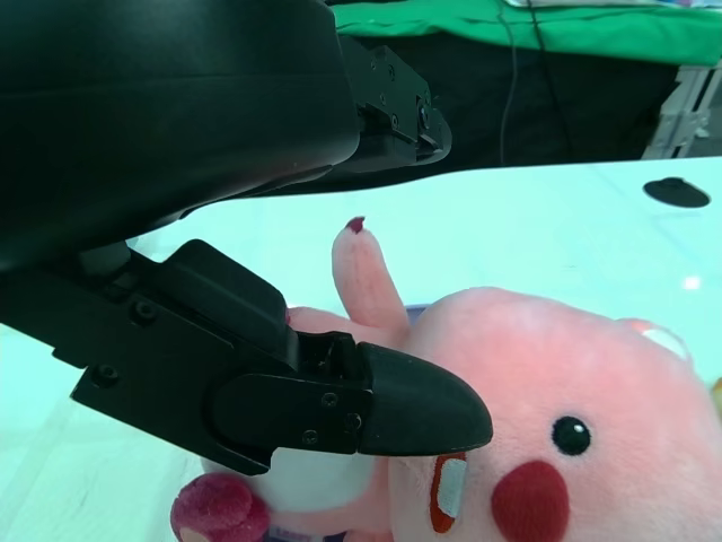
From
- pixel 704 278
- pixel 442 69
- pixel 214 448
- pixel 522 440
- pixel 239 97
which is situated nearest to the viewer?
pixel 239 97

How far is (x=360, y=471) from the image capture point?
142 millimetres

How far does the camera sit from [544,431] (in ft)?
0.42

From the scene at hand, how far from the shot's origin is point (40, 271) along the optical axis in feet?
0.22

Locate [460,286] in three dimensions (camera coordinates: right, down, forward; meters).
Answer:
(0.070, 0.011, 0.337)

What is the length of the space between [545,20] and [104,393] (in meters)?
0.77

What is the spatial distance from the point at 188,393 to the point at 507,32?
730 millimetres

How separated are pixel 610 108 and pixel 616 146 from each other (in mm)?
70

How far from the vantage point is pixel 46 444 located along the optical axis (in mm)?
218

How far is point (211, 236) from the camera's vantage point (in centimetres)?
38.9

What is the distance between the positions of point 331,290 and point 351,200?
0.458 ft

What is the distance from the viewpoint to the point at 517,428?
0.423 feet

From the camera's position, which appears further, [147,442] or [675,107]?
[675,107]

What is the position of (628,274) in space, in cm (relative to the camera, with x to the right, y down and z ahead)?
(20.3, 0.3, 34.5)

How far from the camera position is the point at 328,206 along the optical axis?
0.43 meters

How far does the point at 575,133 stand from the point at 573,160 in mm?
49

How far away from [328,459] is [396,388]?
58 millimetres

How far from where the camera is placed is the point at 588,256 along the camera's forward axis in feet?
1.19

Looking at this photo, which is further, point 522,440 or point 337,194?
point 337,194

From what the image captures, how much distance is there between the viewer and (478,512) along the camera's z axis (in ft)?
0.40

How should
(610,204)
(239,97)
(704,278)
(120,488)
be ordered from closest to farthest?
(239,97)
(120,488)
(704,278)
(610,204)

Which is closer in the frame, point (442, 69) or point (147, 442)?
point (147, 442)

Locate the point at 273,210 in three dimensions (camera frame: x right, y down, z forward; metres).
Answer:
(-0.089, -0.058, 0.426)
